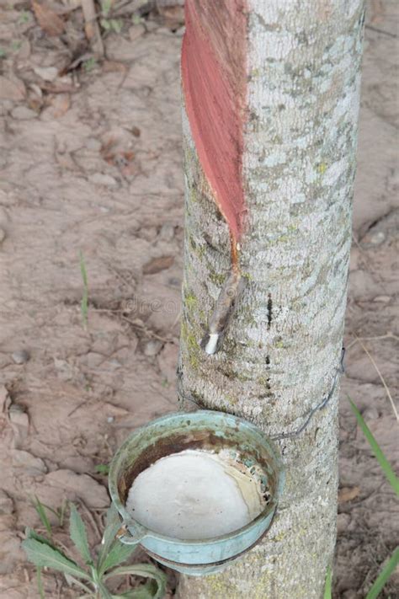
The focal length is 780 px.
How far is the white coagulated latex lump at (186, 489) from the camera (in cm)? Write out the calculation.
Endpoints: (126, 502), (264, 501)
True size ~ 26.2 cm
Size in pixels = sqrt((264 - 126)**2 + (502 - 501)**2) = 138 px
Depth = focal length * true size / size in pixels = 780 * 26.2 / 138 = 148.1 cm
